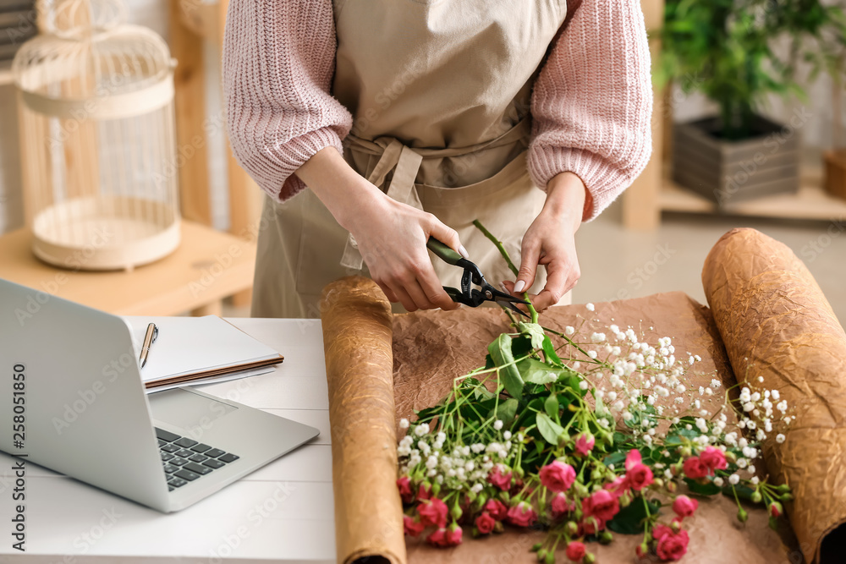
is the laptop keyboard at (x=188, y=458) behind pixel (x=570, y=213) depth-wise
Return JSON.
Answer: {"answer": false}
Please estimate how far the pruning shears at (x=470, y=280) lies from the notebook at (x=198, y=351). Give it in cm. Return JSON.
Answer: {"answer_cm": 30}
Determine the distance from pixel (x=237, y=472) to the laptop keyboard at (x=188, y=458). Give it in cm. Return JSON.
Answer: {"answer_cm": 5}
Give me the range from the camera to the pruning shears at (x=470, y=280). Give it in cm. Return JSON.
Answer: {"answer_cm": 137}
Depth of the notebook at (x=198, y=351) from the viewer (cm)? Return JSON.
Answer: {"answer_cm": 135}
Compared with pixel (x=641, y=82), is pixel (x=18, y=403) farther from the camera? Return JSON.
Answer: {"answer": false}
